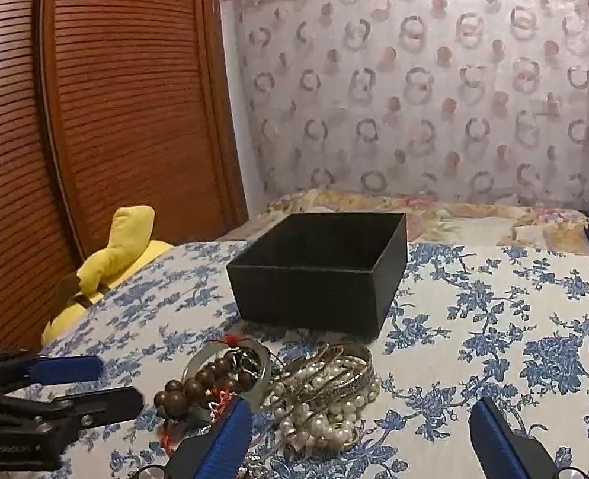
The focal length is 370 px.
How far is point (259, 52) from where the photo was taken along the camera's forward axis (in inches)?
86.55

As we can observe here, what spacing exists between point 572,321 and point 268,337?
25.9 cm

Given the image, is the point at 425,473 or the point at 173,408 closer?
the point at 425,473

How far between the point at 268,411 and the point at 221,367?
4.7cm

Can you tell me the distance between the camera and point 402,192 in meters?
2.18

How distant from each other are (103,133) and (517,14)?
6.795 ft

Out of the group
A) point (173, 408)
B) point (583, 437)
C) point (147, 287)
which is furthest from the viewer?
point (147, 287)

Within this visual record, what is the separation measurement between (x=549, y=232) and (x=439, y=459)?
119.1cm

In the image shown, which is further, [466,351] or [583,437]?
[466,351]

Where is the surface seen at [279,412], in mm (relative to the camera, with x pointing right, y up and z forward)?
(-12, -103, 203)

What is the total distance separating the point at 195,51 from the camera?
1286mm

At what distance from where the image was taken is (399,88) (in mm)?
1964

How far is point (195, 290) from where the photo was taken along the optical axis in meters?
0.41

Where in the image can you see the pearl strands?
[328,403]

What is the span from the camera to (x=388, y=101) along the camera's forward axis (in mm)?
2016

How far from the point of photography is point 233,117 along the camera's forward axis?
233.9cm

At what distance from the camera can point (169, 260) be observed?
0.52 m

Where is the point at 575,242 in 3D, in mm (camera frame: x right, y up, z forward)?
(901, 34, 939)

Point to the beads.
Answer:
(198,385)

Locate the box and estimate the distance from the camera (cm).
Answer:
(319,272), 26.6 cm

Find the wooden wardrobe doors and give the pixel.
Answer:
(67,118)
